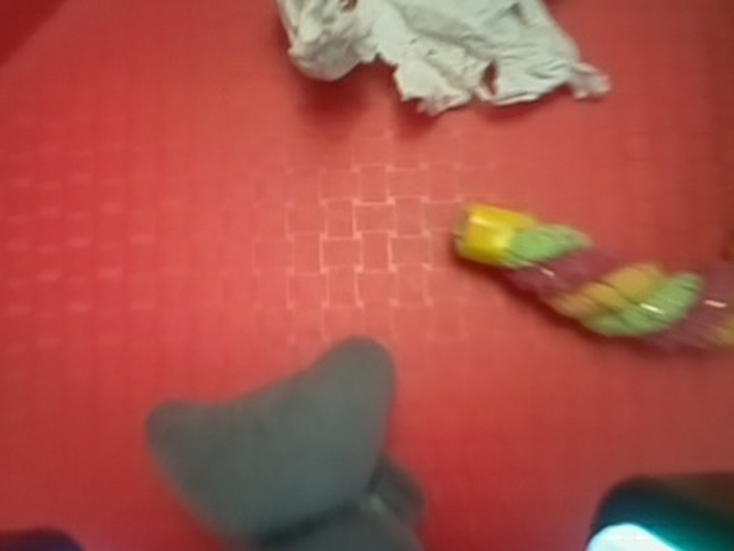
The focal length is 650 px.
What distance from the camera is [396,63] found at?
150 millimetres

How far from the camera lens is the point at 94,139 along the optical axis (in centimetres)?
15.7

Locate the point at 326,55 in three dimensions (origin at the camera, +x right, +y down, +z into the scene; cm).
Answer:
(-0.8, -4.5, 13.5)

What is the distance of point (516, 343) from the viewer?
15.0cm

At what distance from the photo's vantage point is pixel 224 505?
0.402 feet

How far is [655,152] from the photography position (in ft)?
0.516

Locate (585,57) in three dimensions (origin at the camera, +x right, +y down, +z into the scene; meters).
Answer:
(0.053, -0.053, 0.160)

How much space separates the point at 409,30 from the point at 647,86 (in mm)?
59

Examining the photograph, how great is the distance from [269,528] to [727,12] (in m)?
0.164

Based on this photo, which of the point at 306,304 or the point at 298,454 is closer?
the point at 298,454

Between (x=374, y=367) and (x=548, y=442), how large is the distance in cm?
4.5

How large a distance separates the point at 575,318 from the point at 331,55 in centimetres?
8.0

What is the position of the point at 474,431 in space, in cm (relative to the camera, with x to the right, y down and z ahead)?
(2.5, 3.6, 14.7)

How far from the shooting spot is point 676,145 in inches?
6.20

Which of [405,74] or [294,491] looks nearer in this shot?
[294,491]

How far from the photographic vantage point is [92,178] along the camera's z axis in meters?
0.156

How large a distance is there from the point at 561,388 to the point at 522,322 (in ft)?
0.059

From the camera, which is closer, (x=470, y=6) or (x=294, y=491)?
(x=294, y=491)

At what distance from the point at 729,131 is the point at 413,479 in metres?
0.114

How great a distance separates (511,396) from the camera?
149mm

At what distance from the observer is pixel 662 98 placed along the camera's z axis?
15.9 centimetres
